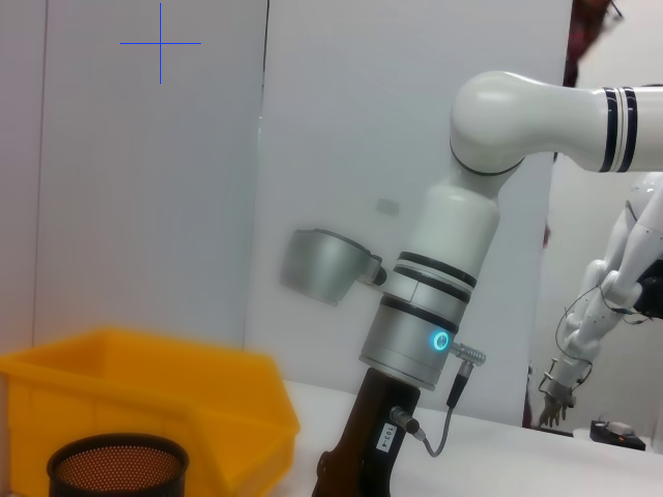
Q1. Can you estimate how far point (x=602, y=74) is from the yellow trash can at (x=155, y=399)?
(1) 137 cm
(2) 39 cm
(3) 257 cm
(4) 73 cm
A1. 3

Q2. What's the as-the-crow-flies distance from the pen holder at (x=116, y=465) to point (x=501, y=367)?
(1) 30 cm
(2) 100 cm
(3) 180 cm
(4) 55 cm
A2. 4

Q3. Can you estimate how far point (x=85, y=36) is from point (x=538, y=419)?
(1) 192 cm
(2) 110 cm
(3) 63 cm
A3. 1

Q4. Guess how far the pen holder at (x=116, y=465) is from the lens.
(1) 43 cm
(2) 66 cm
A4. 1

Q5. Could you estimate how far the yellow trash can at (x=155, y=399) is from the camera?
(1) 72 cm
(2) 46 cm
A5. 2

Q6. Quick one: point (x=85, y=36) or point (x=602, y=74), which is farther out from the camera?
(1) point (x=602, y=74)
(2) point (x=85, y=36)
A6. 1

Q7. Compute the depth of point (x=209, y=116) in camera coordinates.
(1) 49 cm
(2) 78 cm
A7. 2

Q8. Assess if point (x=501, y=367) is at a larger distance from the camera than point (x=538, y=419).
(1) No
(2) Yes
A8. 1

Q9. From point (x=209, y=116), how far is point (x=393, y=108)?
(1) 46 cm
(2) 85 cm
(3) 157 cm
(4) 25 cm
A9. 4

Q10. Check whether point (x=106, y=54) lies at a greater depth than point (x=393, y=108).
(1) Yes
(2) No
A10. 2

